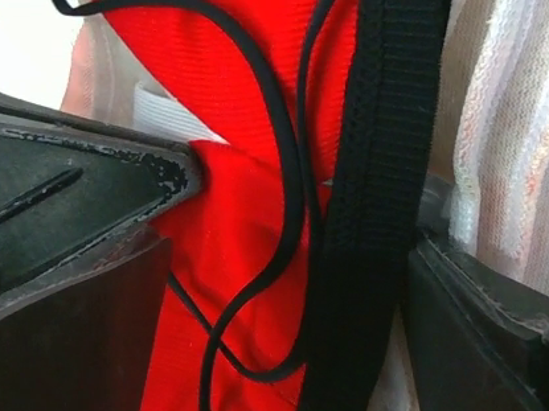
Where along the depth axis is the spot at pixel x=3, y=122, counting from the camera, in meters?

Approximately 0.165 meters.

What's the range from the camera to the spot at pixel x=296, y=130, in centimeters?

Approximately 13.5 centimeters.

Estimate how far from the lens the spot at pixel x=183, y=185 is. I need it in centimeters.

Approximately 17.6 centimeters.

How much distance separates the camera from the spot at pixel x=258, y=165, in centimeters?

Approximately 15.3 centimeters.

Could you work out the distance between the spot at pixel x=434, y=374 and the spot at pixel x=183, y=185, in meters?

Approximately 0.093 meters.

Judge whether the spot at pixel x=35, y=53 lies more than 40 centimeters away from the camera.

No.

